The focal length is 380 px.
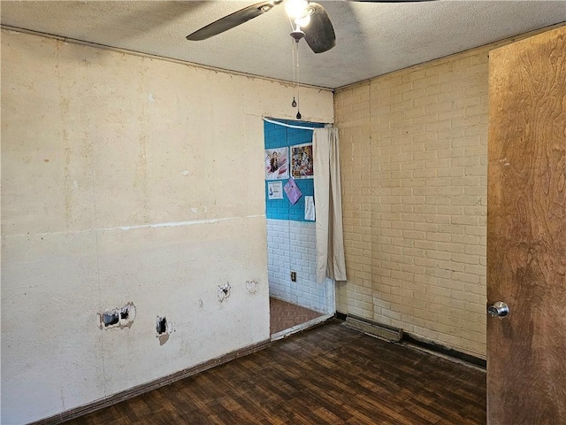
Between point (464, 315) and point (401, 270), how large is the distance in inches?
25.5

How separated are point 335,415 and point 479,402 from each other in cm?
98

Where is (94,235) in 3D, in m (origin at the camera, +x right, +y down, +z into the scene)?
(-1.29, 0.15, 2.57)

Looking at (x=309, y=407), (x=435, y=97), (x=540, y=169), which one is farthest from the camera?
(x=435, y=97)

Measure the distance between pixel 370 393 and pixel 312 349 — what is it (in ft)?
2.77

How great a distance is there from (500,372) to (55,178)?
2.74 meters

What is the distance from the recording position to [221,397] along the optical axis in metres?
2.69

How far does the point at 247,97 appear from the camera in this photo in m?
3.33

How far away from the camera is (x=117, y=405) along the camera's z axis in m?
2.64

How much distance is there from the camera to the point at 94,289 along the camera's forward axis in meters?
2.59

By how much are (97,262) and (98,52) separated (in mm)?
1434

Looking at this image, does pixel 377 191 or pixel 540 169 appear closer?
pixel 540 169

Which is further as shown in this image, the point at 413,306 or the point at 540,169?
the point at 413,306

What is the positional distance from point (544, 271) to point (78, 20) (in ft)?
8.93

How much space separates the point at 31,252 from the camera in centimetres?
234

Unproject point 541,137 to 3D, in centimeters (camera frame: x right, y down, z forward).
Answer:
(106, -31, 155)

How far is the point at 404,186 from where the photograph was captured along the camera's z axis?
3.41 metres

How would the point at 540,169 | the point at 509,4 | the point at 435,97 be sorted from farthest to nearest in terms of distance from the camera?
1. the point at 435,97
2. the point at 509,4
3. the point at 540,169

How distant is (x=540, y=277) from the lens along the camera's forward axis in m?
1.58

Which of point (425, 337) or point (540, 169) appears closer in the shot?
point (540, 169)

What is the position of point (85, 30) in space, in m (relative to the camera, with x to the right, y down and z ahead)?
(-1.22, -1.12, 2.33)

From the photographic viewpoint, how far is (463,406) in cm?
248

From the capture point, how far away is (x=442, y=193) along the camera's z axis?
314 cm
